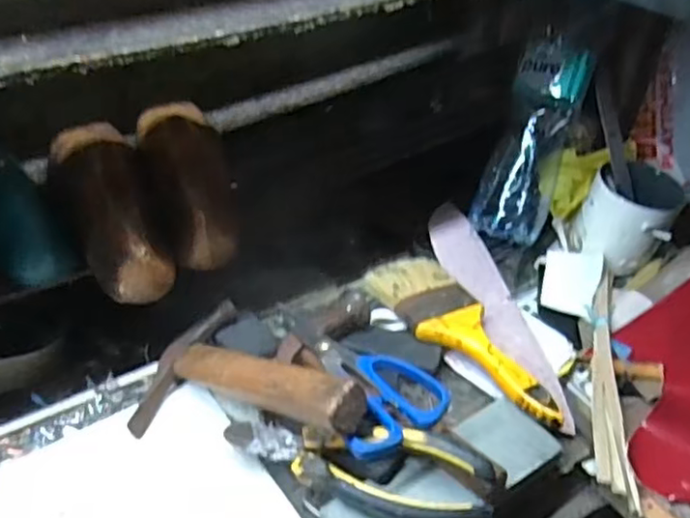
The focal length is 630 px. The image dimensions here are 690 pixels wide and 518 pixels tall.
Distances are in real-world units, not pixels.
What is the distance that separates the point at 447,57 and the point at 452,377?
15.51 inches

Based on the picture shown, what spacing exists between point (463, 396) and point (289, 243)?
244 millimetres

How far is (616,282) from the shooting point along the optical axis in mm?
667

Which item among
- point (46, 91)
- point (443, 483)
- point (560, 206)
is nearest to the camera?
point (443, 483)

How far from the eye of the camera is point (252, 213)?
0.656m

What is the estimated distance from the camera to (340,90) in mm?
706

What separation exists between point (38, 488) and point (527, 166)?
20.30 inches

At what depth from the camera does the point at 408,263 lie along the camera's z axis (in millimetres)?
606

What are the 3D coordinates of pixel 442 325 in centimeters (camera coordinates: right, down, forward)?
(8.4, 5.7, 54.3)

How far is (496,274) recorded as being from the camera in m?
0.627

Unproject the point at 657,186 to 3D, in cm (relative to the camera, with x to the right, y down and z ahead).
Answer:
(32.4, -7.6, 65.4)

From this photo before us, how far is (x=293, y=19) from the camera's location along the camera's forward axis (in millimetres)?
387

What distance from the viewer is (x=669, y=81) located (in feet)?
2.127

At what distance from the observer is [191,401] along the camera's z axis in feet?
1.656

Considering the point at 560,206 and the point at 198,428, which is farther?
the point at 560,206

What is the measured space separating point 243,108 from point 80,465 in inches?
15.33

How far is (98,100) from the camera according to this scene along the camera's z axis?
644mm

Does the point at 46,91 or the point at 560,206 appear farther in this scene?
the point at 560,206

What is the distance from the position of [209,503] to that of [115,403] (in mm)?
126

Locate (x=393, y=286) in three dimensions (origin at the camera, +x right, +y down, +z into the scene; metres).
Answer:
(0.045, 0.025, 0.580)

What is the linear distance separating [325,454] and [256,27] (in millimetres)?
281

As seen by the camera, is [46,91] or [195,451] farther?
[46,91]

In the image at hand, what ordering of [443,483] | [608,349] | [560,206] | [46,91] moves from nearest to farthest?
1. [443,483]
2. [608,349]
3. [46,91]
4. [560,206]
